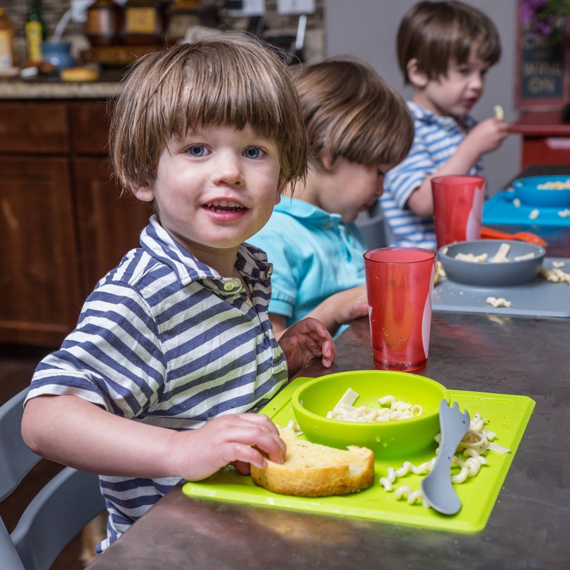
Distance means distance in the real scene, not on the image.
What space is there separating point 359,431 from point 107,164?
2.45 metres

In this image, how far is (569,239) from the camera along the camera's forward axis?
1.57 metres

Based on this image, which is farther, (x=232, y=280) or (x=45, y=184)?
(x=45, y=184)

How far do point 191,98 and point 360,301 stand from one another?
45cm

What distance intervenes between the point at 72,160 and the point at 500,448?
8.60ft

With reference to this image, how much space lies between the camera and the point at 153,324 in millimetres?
850

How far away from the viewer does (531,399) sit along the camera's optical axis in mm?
839

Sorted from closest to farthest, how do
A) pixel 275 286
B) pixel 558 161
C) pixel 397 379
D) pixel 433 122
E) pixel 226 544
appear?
pixel 226 544 < pixel 397 379 < pixel 275 286 < pixel 433 122 < pixel 558 161

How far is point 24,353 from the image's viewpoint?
333 centimetres

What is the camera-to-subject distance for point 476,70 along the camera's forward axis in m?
2.40

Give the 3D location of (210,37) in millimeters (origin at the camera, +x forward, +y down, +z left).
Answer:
(1029, -328, 99)

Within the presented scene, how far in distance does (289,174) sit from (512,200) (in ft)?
3.41

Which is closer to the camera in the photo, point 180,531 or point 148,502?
point 180,531

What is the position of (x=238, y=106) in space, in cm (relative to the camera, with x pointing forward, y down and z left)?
(89, -20, 5)

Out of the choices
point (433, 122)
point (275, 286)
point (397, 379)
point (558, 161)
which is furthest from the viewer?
point (558, 161)

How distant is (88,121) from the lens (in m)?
2.95

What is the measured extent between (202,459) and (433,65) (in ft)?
6.38

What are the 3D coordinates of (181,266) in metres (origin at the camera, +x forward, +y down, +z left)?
(0.89, -0.02, 0.12)

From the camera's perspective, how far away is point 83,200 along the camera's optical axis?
3.08 m

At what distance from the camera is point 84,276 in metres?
3.20

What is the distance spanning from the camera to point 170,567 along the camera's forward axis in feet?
1.83

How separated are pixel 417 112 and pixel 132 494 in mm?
1672

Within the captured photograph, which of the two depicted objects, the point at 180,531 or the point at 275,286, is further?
the point at 275,286
